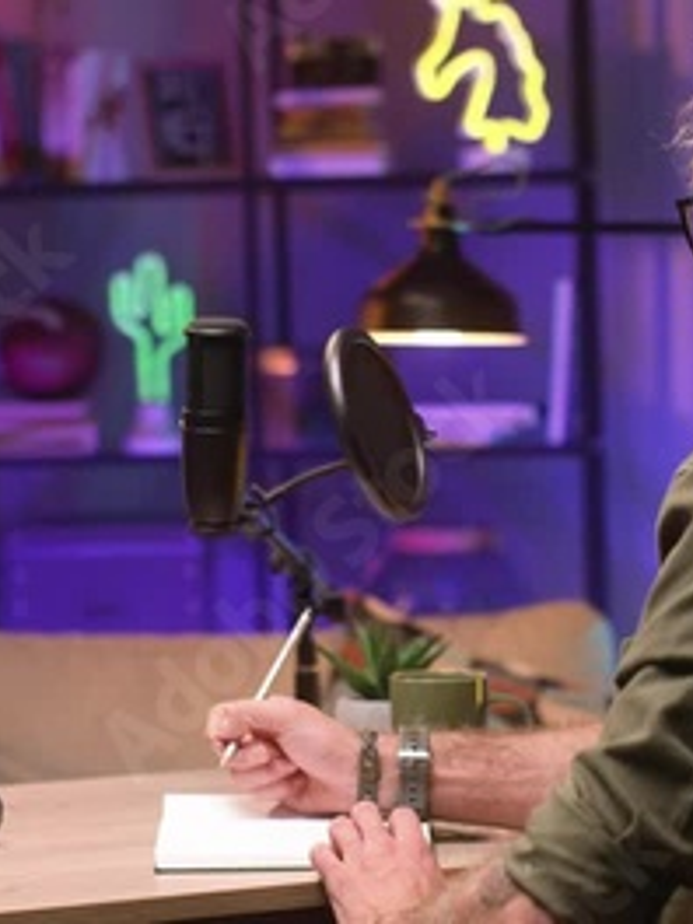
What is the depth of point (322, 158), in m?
4.516
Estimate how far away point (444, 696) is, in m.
1.966
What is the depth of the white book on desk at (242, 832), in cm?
175.1
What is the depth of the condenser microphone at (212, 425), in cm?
194.4
